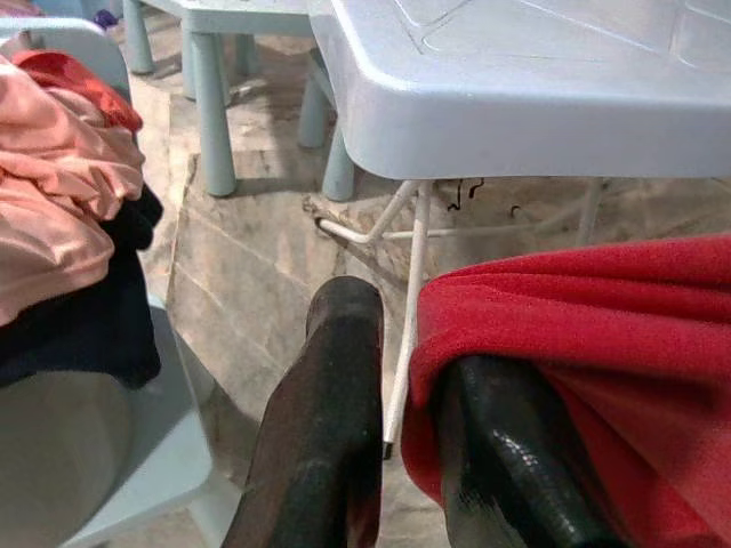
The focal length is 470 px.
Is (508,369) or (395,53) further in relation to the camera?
(395,53)

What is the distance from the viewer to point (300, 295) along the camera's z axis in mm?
986

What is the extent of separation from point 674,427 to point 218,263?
100.8 centimetres

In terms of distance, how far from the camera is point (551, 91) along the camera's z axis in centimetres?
20.0

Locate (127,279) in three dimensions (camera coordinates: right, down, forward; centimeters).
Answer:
(-16.9, 0.4, 32.3)

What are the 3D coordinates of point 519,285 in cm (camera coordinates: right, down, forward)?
(2.6, 0.2, 8.0)

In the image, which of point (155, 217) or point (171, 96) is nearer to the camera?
point (155, 217)

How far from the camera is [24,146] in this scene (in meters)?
0.278

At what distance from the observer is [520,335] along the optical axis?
0.063 meters

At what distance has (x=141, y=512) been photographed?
0.463 metres

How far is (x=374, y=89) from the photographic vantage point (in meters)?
0.192

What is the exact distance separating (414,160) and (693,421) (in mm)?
156

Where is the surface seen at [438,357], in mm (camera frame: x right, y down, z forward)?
(10, 12, 66)

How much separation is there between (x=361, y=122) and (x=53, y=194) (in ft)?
0.633

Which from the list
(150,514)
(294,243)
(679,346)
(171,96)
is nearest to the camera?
(679,346)

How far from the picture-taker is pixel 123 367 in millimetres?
306

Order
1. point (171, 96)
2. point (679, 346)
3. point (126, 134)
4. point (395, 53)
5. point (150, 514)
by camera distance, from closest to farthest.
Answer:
point (679, 346), point (395, 53), point (126, 134), point (150, 514), point (171, 96)

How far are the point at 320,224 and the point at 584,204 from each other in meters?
0.576

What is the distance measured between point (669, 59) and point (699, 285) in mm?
245

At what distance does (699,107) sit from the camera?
216 mm

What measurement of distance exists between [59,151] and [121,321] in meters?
0.114

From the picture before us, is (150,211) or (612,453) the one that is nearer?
(612,453)

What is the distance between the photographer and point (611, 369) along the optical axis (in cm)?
6.5
